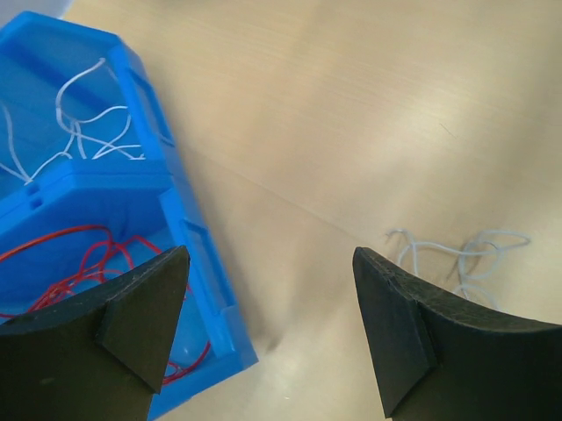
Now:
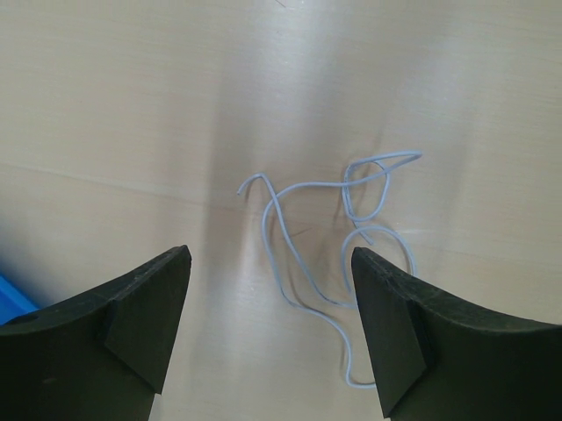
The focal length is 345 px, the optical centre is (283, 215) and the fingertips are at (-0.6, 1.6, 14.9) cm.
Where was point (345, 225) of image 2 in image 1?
[453, 285]
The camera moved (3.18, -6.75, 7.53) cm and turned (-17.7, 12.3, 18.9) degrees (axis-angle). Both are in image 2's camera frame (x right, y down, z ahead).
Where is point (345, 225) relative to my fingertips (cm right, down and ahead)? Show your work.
In image 1: (453, 285)
Lens distortion: small
With the camera's turn undone = (453, 285) rotated by (17.7, -12.3, -18.9) degrees = (366, 134)
Disparity in y = 134 - 225 = -91 px
Pixels from centre = 134 - 215 = -81 px
Depth = (focal length * move down - pixels from centre * move ahead) / disparity = (345 * (-6.75) - (-81) * 7.53) / (-91) = (-2328.75 - (-609.93)) / (-91) = -1718.82 / (-91) = 18.9 cm
Right of the camera = (x - centre x) * depth / focal length = (345 - 283) * 18.9 / 345 = 3.4 cm
Down from the camera = (y - centre y) * depth / focal length = (225 - 215) * 18.9 / 345 = 0.5 cm
From the fingertips = (right, down, depth) - fingertips = (3.4, 0.5, 18.9) - (-0.6, 1.6, 14.9) = (4.0, -1.1, 4.0) cm
Between the fingers? no
